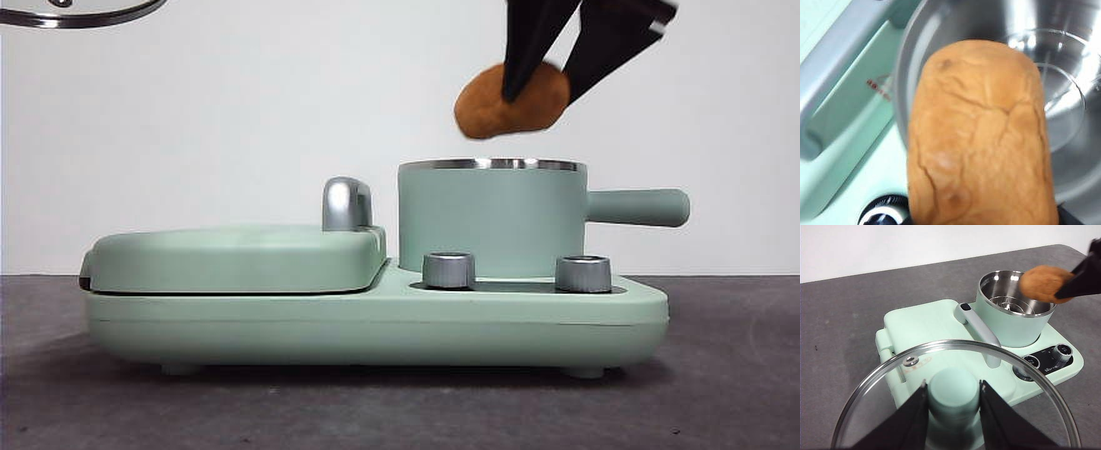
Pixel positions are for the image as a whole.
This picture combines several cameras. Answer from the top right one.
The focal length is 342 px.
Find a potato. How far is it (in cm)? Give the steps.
Position in the image: (981, 177)
Opposite edges: (908, 182), (1051, 168)
Size in pixels = √((1051 - 908)² + (182 - 168)²) = 144 px
True size ≈ 4.4 cm
Depth = focal length × true size / size in pixels = 342 × 4.4 / 144 = 10.5 cm
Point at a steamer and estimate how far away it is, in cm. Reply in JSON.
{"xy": [1095, 86], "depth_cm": 22.4}
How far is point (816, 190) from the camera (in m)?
0.232
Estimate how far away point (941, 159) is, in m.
0.099
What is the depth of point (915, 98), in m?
0.115
